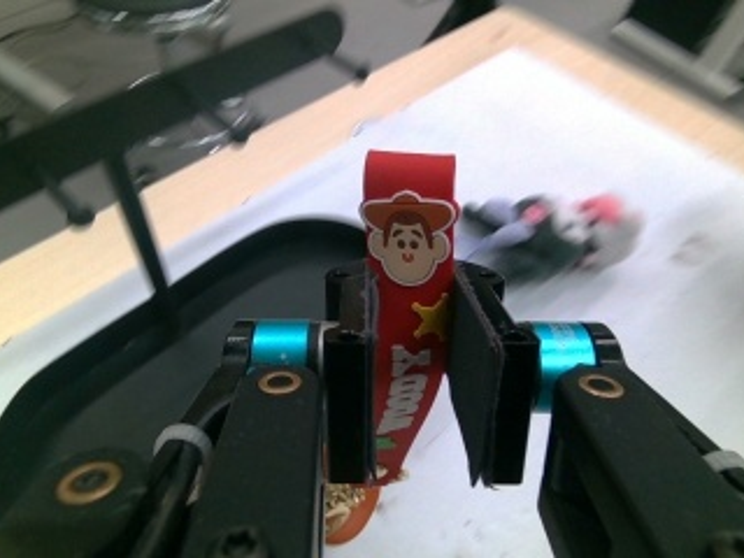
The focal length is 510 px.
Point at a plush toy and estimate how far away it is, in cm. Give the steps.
Location: (542, 238)
Opposite edges: (476, 242), (641, 231)
Size in the image = sqrt((641 - 476)^2 + (242 - 231)^2) = 165 px
Actual size ≈ 12.4 cm
Depth = focal length * actual size / size in the image = 510 * 12.4 / 165 = 38.3 cm
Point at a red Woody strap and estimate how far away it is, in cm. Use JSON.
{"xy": [410, 210], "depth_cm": 8.4}
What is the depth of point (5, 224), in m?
1.163
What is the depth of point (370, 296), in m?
0.086
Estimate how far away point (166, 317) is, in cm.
33.4
